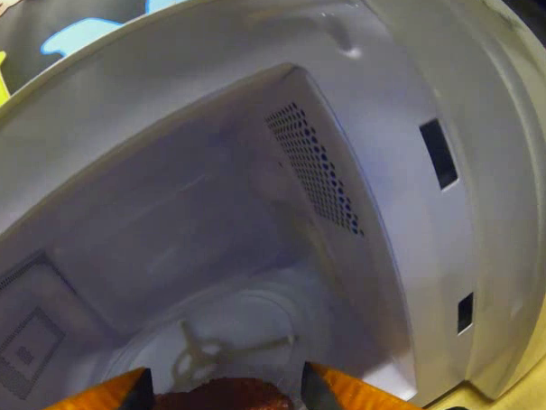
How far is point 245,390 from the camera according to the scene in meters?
0.118

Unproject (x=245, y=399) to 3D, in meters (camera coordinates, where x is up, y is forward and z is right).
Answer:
(-0.107, 0.113, -0.010)

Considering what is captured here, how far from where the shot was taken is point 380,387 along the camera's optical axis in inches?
4.52

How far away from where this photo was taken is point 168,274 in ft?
0.847

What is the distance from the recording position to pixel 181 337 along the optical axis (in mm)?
210

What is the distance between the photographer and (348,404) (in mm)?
86

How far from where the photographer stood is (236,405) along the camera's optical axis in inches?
4.39

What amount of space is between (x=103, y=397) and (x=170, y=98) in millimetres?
126

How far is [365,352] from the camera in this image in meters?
0.139

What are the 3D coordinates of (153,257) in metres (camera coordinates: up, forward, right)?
(-0.054, 0.254, -0.110)

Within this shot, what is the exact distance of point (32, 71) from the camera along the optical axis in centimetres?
37.4

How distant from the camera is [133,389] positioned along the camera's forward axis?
0.093 m

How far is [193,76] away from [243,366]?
18.4 cm

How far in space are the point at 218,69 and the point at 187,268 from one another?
23.2 centimetres

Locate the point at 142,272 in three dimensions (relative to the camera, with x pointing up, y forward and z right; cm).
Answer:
(-7.1, 25.5, -12.4)
